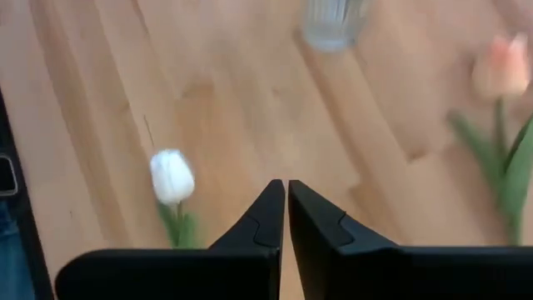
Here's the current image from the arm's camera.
Operator: In a 180-degree rotated copy of this photo, is the gripper to the left of the leaf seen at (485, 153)?
[A] no
[B] yes
Robot: [A] no
Operator: If the image centre were the origin and the x-axis pointed right, would the leaf's x value be negative or positive?
[A] negative
[B] positive
Robot: [B] positive
